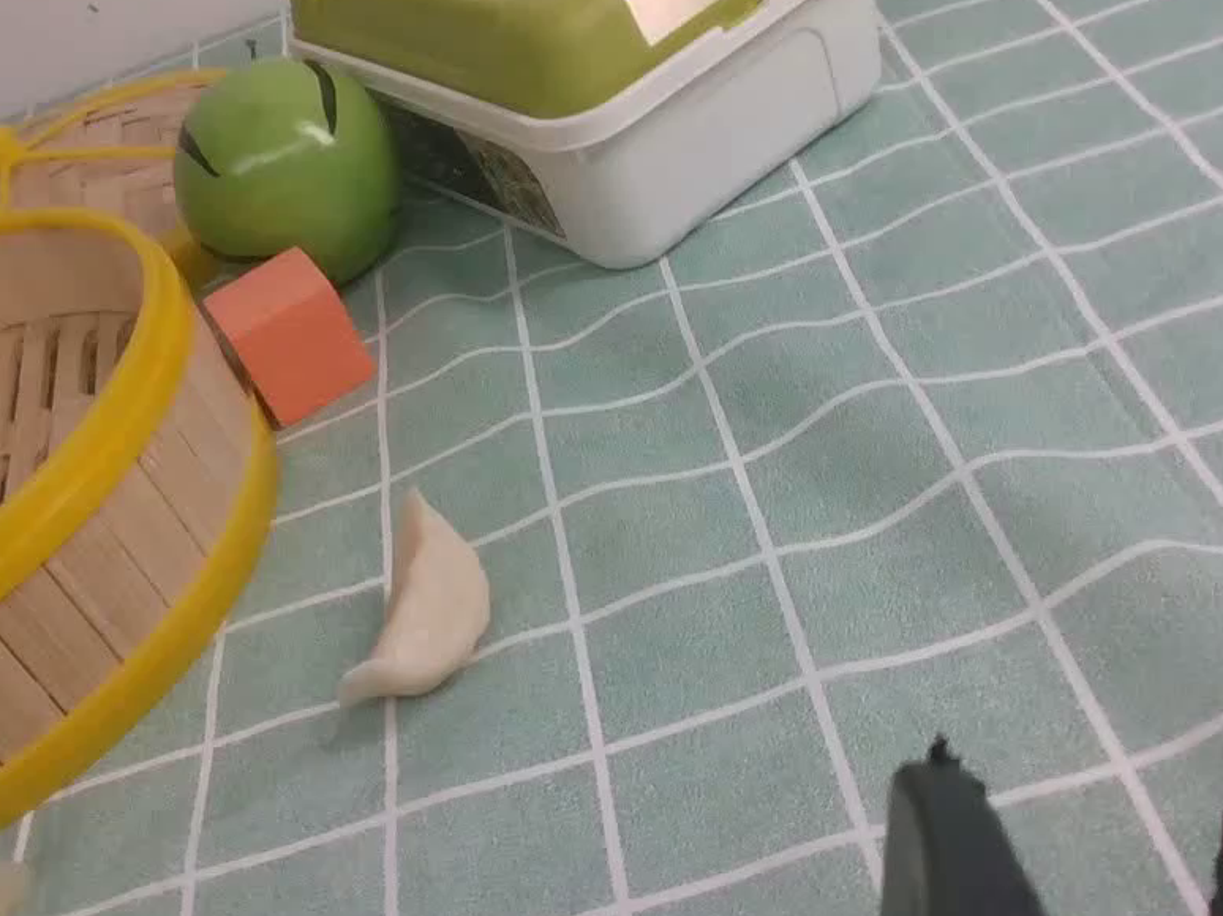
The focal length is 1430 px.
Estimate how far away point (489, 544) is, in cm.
36.9
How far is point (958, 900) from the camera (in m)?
0.091
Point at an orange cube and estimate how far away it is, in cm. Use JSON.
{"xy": [275, 310], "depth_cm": 42.7}
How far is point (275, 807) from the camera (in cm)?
32.8
